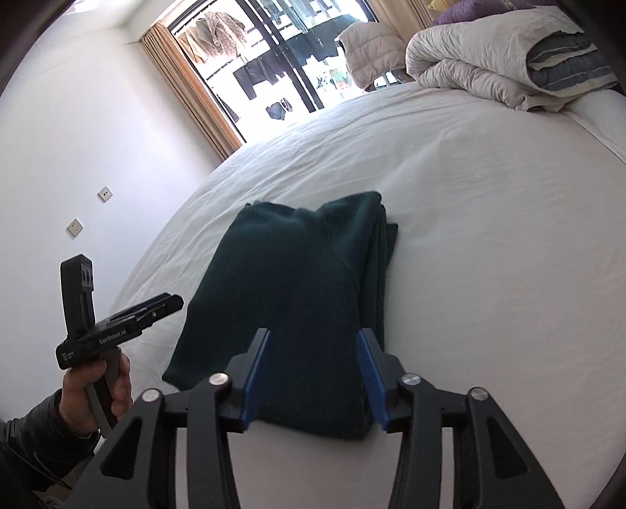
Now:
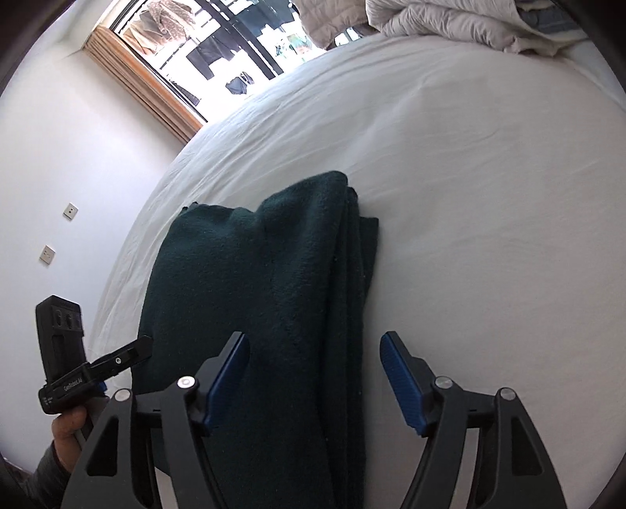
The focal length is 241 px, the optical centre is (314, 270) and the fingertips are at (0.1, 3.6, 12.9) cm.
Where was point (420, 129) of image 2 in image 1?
[435, 171]
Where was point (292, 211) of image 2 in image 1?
[345, 211]
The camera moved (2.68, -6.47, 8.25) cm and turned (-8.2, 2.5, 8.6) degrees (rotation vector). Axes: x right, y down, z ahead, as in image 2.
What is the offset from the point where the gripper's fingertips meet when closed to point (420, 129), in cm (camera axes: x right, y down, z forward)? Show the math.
In image 1: (435, 171)
Lens distortion: too large to triangulate
Depth ≈ 21.1 cm
Right of the camera ≈ 11.4 cm
Down from the camera ≈ -15.3 cm
Offset = (right, down, depth) - fingertips = (11.4, -15.3, 21.1) - (0.1, 3.6, 12.9) = (11.3, -18.9, 8.2) cm
Between the fingers? no
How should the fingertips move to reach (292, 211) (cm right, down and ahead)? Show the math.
In image 1: (345, 211)
Lens distortion: small
Corrected for the turn = (345, 211) rotated by (8.2, -2.5, -8.6) degrees = (323, 170)
Shift in y = 170 - 211 = -41 px
Pixels from centre = 170 - 270 = -100 px
Depth = (focal length · move down - pixels from centre · move ahead) / shift = (241 · (-6.47) - (-100) · 8.25) / (-41) = (-1559.27 - (-825)) / (-41) = -734.27 / (-41) = 17.9 cm
Right of the camera = (x - centre x) · depth / focal length = (292 - 314) · 17.9 / 241 = -1.6 cm
Down from the camera = (y - centre y) · depth / focal length = (211 - 270) · 17.9 / 241 = -4.4 cm
Offset = (right, down, depth) - fingertips = (-1.6, -4.4, 17.9) - (0.1, 3.6, 12.9) = (-1.7, -8.0, 5.0) cm
Between the fingers? no
